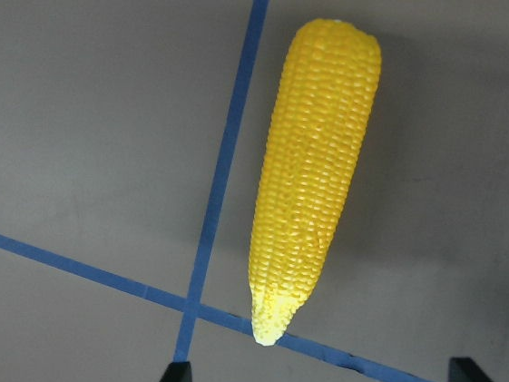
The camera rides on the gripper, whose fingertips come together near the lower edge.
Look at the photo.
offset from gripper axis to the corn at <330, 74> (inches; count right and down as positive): (+0.4, -4.9)
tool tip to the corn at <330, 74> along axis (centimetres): 6.1
